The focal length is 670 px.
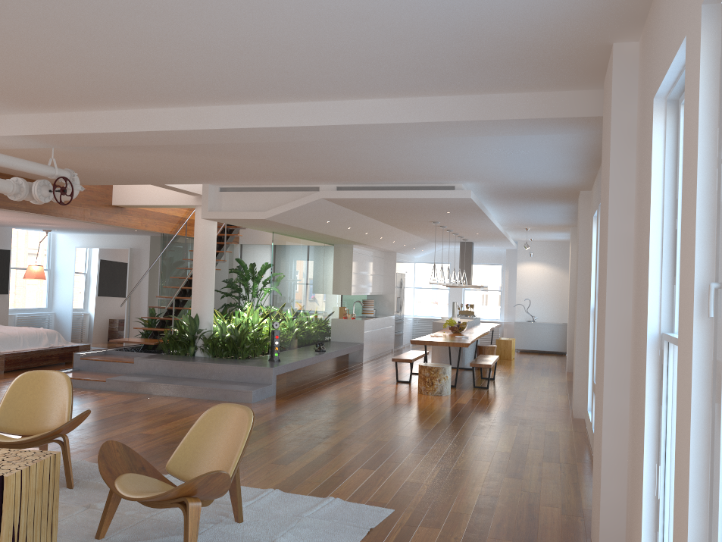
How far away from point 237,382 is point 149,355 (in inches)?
64.2

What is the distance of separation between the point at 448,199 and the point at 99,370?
5.48 m

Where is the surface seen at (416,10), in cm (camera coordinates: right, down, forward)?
(26, -123, 316)

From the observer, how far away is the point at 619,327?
344 cm

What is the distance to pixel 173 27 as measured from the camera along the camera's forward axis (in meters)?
3.50

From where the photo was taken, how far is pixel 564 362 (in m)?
14.1

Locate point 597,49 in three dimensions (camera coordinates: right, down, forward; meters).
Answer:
(1.26, -1.18, 3.59)

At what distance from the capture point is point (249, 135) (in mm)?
5223

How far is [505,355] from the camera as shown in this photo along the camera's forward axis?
14271mm

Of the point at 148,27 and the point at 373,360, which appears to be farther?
the point at 373,360

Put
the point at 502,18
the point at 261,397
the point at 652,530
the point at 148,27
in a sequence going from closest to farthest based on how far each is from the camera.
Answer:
the point at 652,530 < the point at 502,18 < the point at 148,27 < the point at 261,397

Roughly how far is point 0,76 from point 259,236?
9788mm

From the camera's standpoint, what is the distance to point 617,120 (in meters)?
3.47

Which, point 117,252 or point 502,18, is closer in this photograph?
point 502,18

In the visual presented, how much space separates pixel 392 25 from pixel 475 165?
3.39 m

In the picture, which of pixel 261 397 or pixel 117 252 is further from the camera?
pixel 117 252

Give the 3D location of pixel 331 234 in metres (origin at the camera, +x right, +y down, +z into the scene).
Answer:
(-0.47, -0.58, 10.72)

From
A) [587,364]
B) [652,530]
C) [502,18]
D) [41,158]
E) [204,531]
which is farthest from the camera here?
[587,364]

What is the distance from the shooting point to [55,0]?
3208mm

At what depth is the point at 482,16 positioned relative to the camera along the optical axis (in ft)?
10.5

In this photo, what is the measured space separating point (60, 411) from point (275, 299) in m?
5.51

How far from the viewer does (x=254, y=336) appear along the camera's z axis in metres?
10.1

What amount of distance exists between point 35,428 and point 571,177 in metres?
5.52
